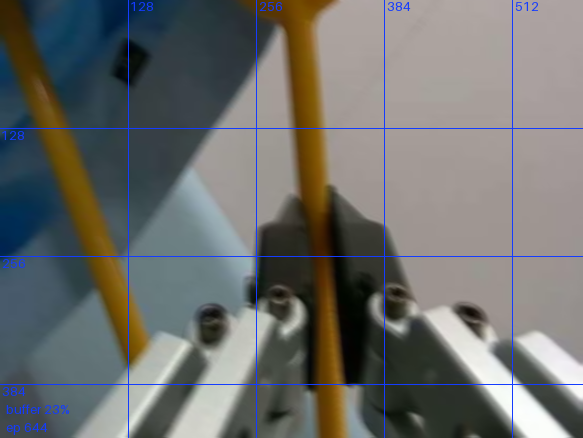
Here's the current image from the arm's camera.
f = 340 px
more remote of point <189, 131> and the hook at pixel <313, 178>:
Point <189, 131>.
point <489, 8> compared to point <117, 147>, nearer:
Point <117, 147>.
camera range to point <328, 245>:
12.5 centimetres.
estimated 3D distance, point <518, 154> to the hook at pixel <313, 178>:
65.5 centimetres.
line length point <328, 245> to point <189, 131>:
7.8 centimetres.
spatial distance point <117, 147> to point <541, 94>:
75.0 centimetres.
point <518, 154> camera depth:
63.2 centimetres.
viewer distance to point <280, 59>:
71.8 centimetres.
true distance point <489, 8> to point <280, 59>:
42.1 centimetres.
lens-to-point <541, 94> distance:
64.4 centimetres.
